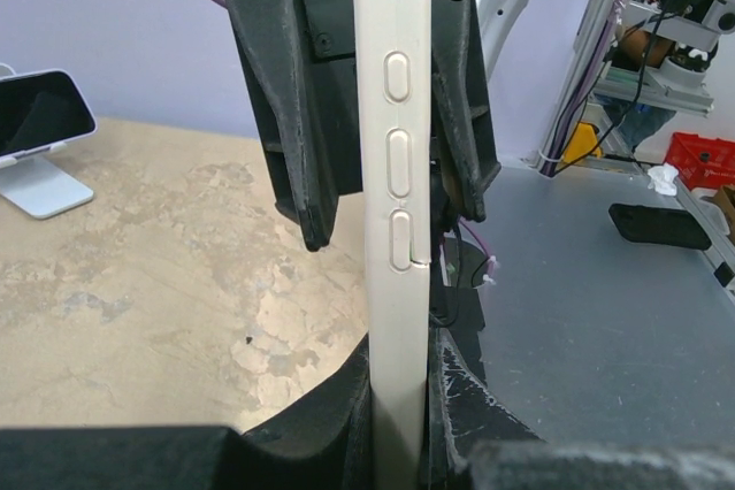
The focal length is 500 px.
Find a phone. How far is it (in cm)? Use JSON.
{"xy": [13, 114], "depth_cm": 50.7}
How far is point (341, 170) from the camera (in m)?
0.188
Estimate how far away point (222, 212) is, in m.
0.606
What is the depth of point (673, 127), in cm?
304.4
